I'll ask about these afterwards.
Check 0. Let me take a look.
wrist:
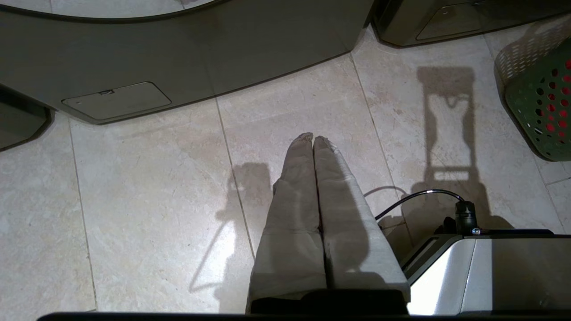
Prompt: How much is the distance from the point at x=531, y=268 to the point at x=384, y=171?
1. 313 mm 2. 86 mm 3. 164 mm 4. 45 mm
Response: 1.

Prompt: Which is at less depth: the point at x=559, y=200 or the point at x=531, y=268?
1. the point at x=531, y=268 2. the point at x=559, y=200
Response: 1.

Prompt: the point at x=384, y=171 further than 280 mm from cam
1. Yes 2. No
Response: 1.

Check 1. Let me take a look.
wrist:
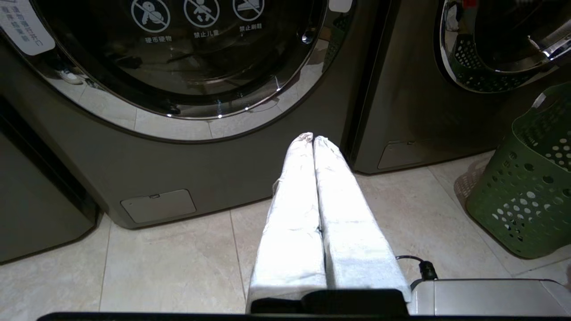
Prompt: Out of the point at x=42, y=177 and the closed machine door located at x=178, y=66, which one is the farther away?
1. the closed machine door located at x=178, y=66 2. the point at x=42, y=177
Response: 2.

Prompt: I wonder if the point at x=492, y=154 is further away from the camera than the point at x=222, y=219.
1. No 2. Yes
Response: 2.

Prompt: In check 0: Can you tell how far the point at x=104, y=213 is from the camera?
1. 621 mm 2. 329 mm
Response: 1.

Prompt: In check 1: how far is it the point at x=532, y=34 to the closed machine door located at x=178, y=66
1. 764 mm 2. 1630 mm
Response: 1.

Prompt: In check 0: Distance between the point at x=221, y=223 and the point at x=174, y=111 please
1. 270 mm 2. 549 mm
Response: 1.

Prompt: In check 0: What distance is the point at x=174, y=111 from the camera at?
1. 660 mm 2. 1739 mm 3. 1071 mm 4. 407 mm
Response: 1.

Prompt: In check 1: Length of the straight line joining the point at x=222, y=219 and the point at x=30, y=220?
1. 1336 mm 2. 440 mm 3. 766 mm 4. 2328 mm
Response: 2.

